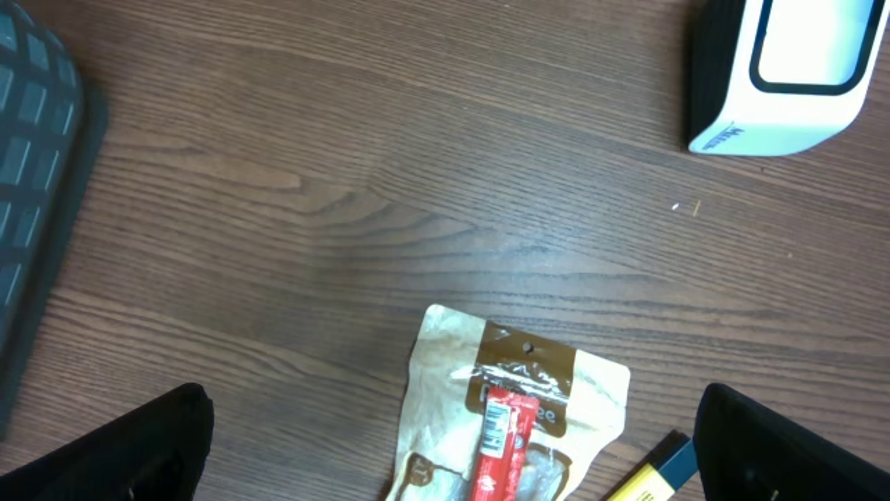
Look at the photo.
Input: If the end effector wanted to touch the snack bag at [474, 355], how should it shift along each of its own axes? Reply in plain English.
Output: Move the gripper 0.7 inches right, 5.2 inches down and 7.1 inches forward.
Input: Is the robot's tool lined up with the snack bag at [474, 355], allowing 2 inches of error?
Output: nope
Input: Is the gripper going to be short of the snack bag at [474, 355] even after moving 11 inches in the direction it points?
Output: nope
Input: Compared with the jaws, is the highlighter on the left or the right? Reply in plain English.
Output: Looks like right.
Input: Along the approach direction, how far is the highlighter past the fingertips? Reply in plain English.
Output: 5.6 inches from the fingertips.
